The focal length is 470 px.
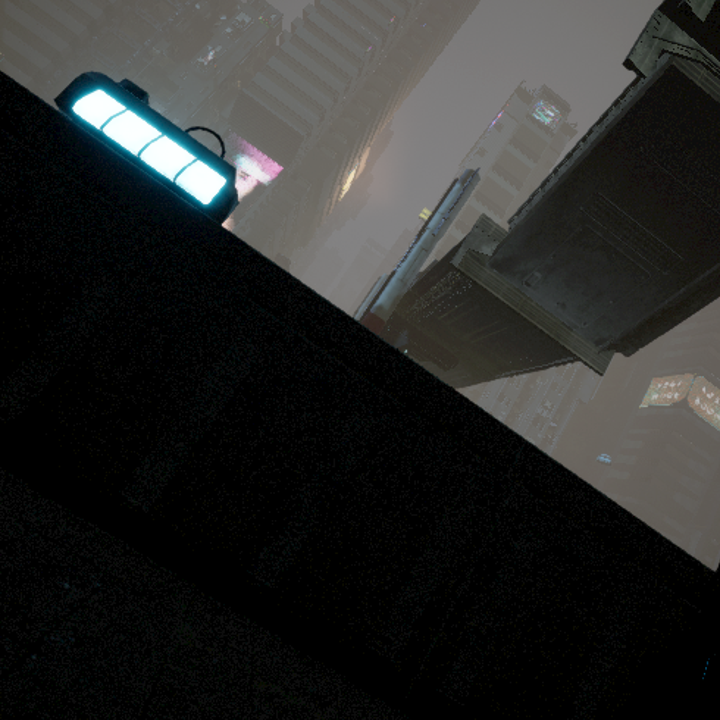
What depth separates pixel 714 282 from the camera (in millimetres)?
11675

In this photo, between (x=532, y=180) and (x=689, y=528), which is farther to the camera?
(x=532, y=180)

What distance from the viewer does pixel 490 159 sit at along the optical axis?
76065 mm

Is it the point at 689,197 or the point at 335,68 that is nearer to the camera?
the point at 689,197

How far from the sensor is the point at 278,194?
62457mm

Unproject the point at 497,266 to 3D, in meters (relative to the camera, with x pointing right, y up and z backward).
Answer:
(3.90, 2.66, -13.26)

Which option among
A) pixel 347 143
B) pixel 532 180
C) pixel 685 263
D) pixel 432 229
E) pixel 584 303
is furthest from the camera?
pixel 532 180

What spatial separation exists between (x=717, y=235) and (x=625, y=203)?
222 centimetres

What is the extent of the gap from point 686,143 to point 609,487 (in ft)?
253

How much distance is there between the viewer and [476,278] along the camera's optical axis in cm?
1325

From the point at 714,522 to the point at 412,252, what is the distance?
73.0 m

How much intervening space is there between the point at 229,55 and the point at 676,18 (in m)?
66.5

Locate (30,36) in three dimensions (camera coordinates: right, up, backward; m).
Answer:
(-37.77, 37.16, -54.18)

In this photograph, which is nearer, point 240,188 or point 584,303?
point 584,303

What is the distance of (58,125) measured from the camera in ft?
10.5

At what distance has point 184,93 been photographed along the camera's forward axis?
196ft

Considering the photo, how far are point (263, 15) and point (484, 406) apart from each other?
201 feet

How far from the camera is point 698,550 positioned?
65642mm

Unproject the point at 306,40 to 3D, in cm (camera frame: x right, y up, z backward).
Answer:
(-679, 4056, -5941)

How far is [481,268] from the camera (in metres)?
13.3

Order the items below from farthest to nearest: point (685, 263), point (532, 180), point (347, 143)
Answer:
1. point (532, 180)
2. point (347, 143)
3. point (685, 263)

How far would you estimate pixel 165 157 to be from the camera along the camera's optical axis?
327cm

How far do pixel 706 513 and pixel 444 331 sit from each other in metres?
72.2
